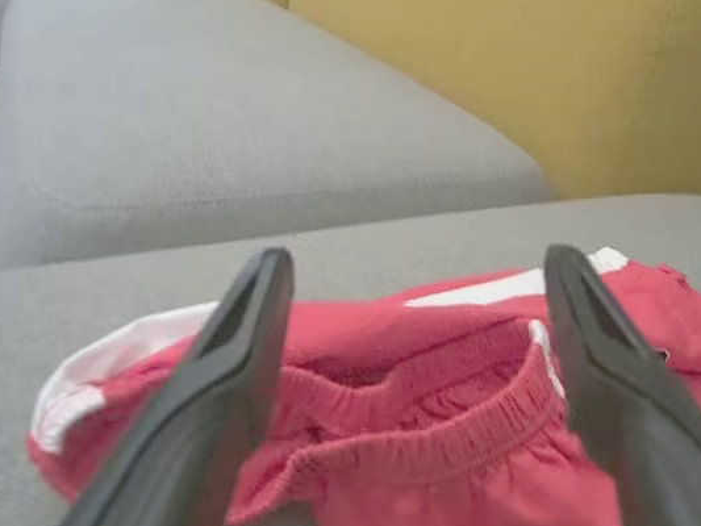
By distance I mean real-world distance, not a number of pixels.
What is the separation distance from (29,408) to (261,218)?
32.5 centimetres

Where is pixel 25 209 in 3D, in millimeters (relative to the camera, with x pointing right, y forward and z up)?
(-260, 538, 44)

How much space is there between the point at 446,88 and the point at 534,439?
839 mm

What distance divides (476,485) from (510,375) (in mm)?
49

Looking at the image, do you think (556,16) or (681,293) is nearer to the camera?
(681,293)

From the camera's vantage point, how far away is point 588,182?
0.74m

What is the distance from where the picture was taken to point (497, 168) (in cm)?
68.4

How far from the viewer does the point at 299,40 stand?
1036 mm

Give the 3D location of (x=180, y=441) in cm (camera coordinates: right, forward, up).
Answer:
(-1.8, 7.2, -1.9)

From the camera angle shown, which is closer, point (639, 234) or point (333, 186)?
point (639, 234)

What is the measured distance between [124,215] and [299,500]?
36.1 cm

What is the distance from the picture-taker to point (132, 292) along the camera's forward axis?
34.0 centimetres

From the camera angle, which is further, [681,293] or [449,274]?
[449,274]

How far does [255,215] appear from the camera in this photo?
56.4 cm

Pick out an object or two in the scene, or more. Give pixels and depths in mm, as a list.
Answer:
- yellow backrest (559, 3): 739 mm
- garment (428, 491): 190 mm

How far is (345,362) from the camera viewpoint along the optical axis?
223 millimetres

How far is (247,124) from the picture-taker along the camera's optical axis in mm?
636

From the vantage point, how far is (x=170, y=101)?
0.66m
